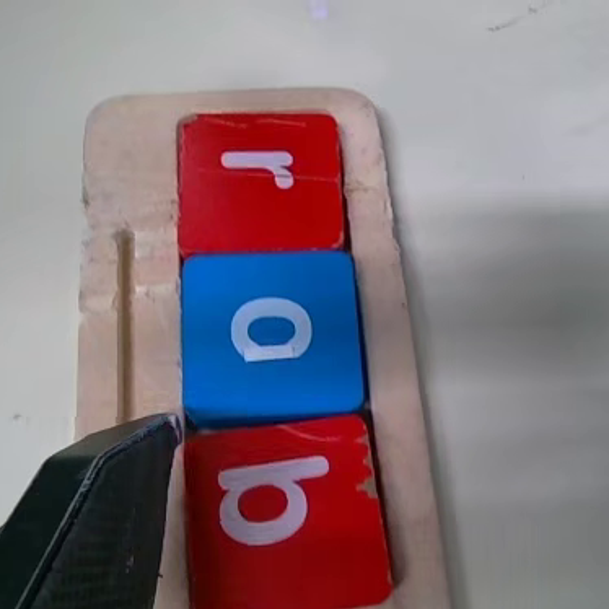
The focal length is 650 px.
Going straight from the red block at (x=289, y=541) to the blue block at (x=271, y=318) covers 4.0 cm.
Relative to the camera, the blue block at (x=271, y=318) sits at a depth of 11.8 cm.
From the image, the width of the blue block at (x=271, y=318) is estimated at 3.2 cm.
